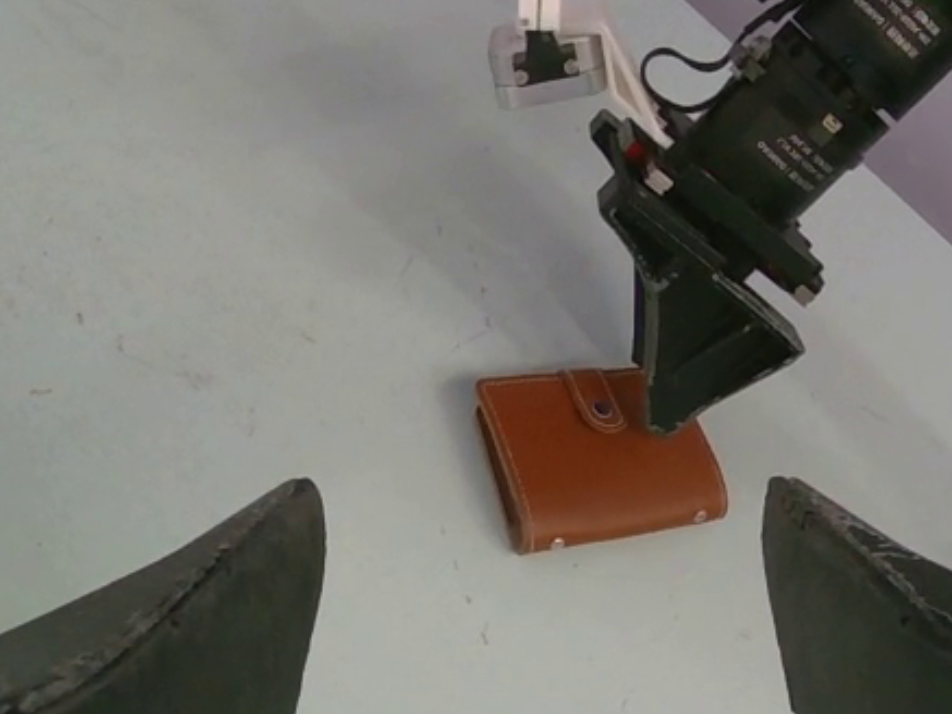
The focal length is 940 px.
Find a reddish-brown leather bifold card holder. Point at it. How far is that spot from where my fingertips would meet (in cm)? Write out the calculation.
Where the fingertips would meet: pixel (542, 498), depth ≈ 14.9 cm
Reddish-brown leather bifold card holder: pixel (602, 482), depth ≈ 39.8 cm
Forward = object depth - fingertip depth = 39.8 - 14.9 = 24.9 cm
Right of the fingertips ≈ 2.3 cm
Down from the fingertips ≈ 2.3 cm
Total distance = √(forward² + right² + down²) = √(24.9² + 2.3² + 2.3²) = 25.1 cm
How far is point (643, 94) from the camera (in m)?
0.35
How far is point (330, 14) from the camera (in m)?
0.54
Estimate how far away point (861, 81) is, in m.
0.32
